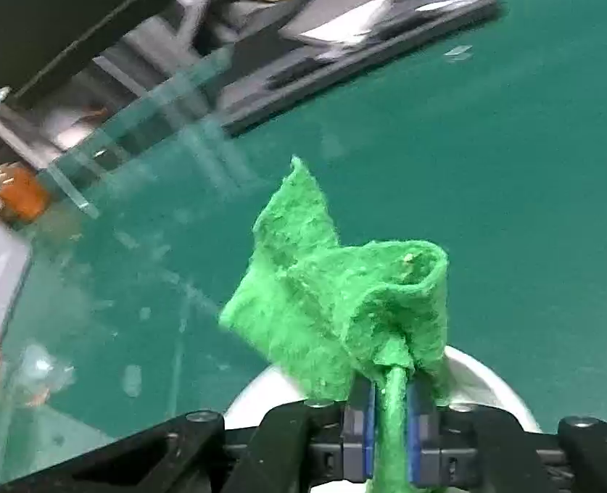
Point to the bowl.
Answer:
(492,379)

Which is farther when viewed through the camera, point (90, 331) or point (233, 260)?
point (90, 331)

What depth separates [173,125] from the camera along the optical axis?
476 millimetres

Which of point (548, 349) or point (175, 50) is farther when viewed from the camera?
point (175, 50)

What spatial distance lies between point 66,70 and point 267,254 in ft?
1.090

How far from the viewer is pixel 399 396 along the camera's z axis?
124 millimetres

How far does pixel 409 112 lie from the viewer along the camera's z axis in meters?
0.303

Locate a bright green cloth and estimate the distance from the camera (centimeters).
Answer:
[347, 299], 13.0 centimeters

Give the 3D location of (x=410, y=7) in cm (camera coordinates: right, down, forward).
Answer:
(6.9, -16.5, 34.0)

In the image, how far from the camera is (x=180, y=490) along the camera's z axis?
0.231 feet

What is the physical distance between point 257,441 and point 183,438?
0.012 meters

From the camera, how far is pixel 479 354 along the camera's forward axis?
0.648 ft

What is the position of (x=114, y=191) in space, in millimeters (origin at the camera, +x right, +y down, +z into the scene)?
(-174, -50, 471)

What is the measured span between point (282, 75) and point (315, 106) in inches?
1.49

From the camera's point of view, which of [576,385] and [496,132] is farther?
[496,132]

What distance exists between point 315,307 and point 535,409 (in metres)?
0.091

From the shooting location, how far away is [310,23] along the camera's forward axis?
0.391m

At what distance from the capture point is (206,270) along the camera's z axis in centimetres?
32.5

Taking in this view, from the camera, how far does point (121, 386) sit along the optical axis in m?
0.311
